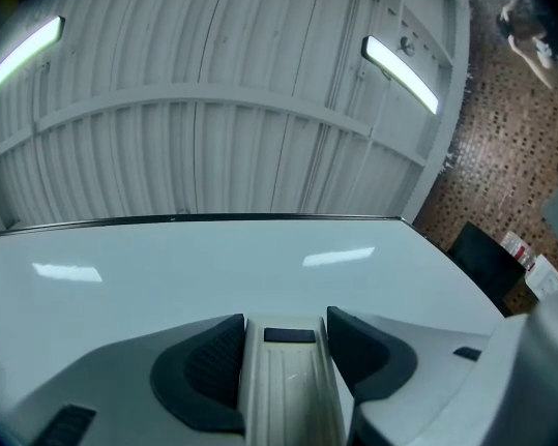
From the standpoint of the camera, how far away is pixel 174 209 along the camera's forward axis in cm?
128.0

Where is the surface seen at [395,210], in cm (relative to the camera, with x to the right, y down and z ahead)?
(195.6, -24.3, 225.0)

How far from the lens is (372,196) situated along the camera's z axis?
1908 mm

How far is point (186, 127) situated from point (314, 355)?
4.638 ft

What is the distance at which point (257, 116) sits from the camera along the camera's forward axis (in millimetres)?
1110

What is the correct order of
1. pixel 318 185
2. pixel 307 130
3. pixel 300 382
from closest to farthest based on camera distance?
pixel 300 382 → pixel 307 130 → pixel 318 185

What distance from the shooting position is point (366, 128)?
1.27 m

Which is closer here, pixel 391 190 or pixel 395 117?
pixel 395 117

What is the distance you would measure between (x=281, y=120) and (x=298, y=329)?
1424 mm

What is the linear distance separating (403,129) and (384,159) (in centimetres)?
43.9

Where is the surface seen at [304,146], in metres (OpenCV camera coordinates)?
(0.230, -0.700, 1.348)

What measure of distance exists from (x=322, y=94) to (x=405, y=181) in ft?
5.94

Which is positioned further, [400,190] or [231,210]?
[400,190]

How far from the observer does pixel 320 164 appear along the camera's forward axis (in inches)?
58.24

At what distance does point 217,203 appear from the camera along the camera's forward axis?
4.555ft

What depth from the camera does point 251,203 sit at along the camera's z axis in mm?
1488

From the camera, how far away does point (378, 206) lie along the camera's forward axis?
6.733 ft
